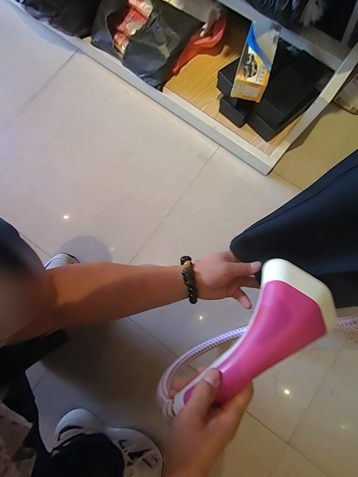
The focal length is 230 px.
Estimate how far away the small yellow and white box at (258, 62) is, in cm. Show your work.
Edges: (269, 21), (248, 100)
Actual size ≈ 18.9 cm
Size in pixels = √((269 - 248)² + (100 - 21)²) = 82 px
Depth = focal length × actual size / size in pixels = 230 × 18.9 / 82 = 53.0 cm
